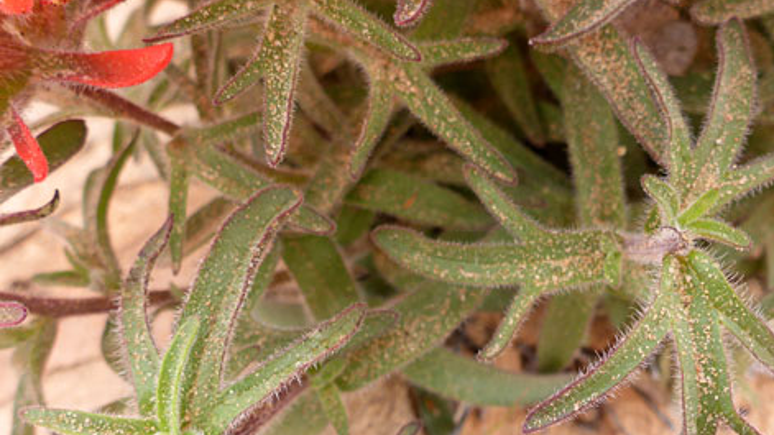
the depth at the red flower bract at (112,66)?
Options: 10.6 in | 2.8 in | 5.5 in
5.5 in
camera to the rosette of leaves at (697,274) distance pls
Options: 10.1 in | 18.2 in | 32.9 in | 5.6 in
5.6 in
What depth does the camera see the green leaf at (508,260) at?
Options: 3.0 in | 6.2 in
6.2 in
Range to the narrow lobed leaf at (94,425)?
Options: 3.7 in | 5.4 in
5.4 in
